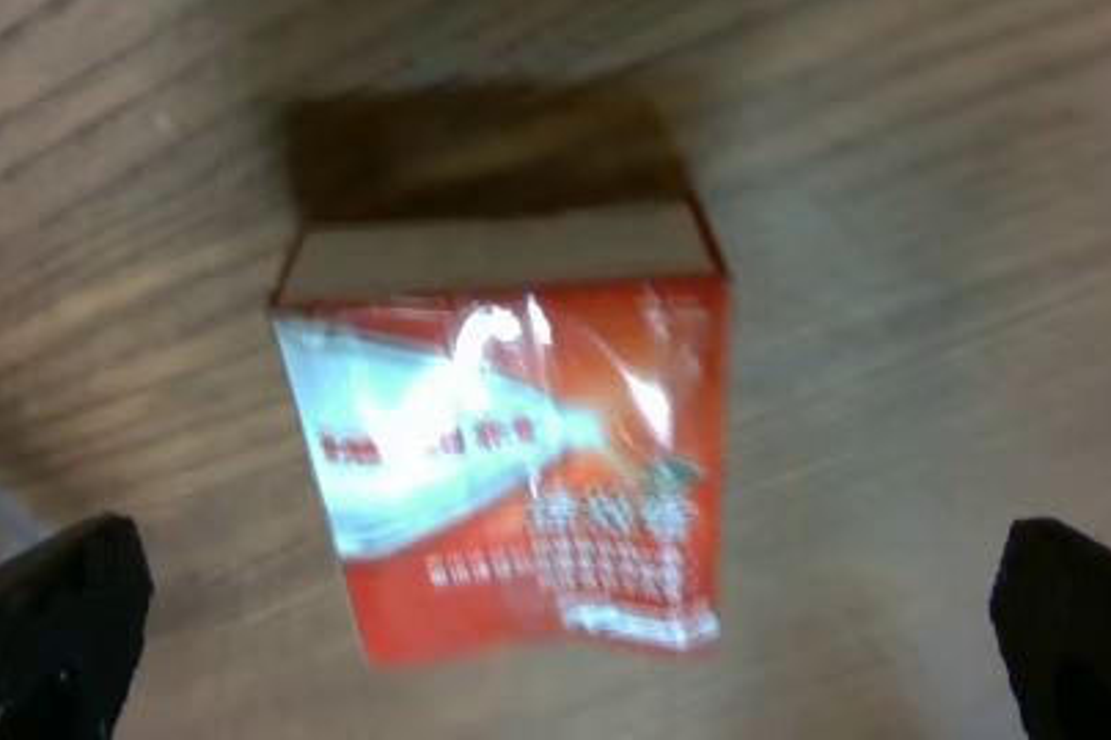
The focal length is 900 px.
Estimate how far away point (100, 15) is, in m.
0.137
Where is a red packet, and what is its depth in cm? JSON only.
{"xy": [501, 345], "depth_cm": 13.6}
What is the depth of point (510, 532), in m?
0.157
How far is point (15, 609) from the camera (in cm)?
7.4
